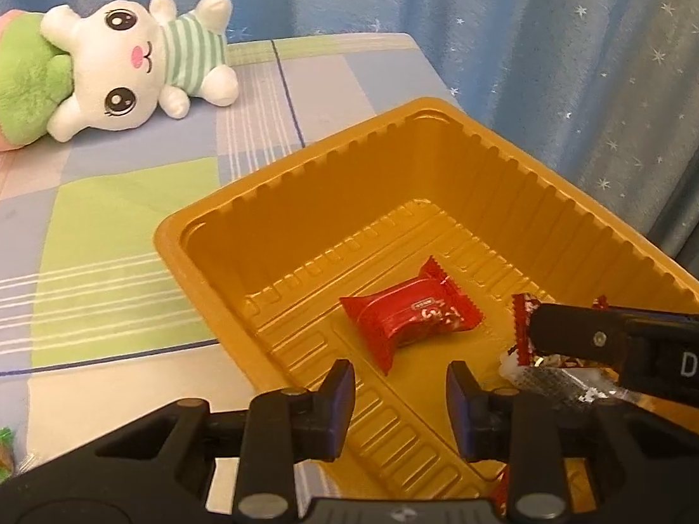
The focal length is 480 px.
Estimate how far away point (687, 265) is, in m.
1.126
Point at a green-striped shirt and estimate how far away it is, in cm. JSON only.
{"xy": [194, 50], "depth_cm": 37.8}
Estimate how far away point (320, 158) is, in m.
0.270
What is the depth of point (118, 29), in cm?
31.8
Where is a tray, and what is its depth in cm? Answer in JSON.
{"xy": [346, 216], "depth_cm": 30.5}
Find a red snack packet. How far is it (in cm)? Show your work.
Position in the image: (427, 304)
Opposite edges: (362, 336), (458, 286)
Size in pixels = sqrt((458 - 362)^2 + (336 - 286)^2) = 108 px
True size ≈ 6.0 cm
Depth = focal length * true size / size in pixels = 480 * 6.0 / 108 = 26.7 cm
